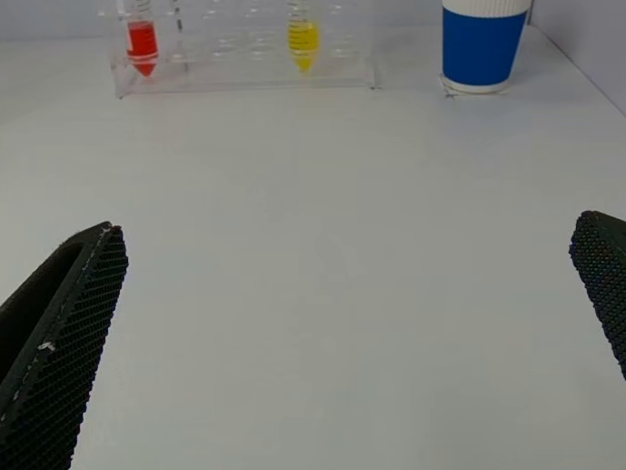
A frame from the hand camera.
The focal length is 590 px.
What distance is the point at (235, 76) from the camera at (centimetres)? 55.3 cm.
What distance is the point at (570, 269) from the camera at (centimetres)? 33.3 cm.
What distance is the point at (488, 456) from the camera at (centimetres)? 23.8 cm.
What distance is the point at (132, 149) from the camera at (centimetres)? 46.1 cm.
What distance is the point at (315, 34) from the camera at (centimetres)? 52.4 cm.
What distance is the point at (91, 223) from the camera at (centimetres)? 37.7 cm.
